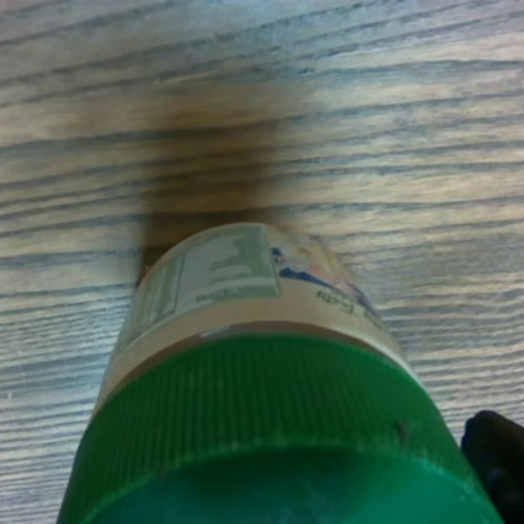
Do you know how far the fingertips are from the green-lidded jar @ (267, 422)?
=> about 4.2 cm
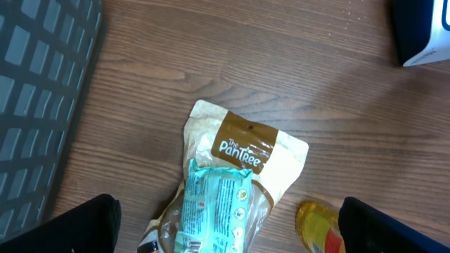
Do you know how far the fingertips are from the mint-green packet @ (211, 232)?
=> about 17.4 cm
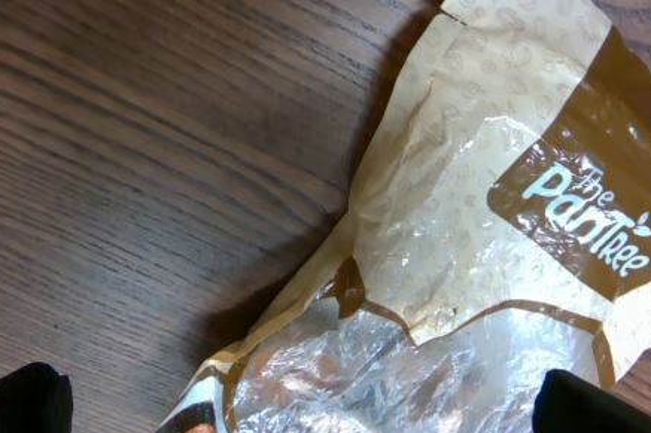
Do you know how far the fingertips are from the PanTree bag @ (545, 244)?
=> about 9.7 cm
